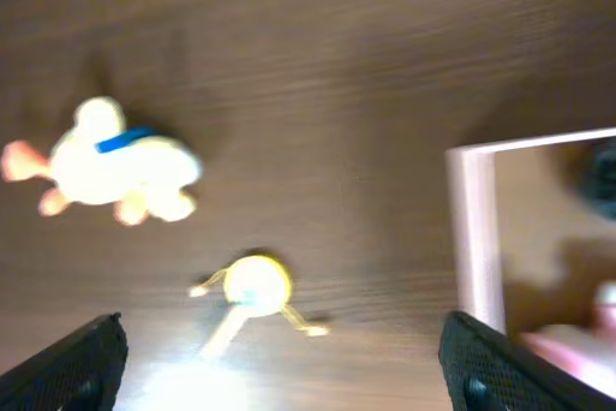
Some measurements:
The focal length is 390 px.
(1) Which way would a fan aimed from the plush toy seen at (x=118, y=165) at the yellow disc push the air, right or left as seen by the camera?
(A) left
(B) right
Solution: (B)
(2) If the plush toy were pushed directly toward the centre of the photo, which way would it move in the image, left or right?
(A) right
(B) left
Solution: (A)
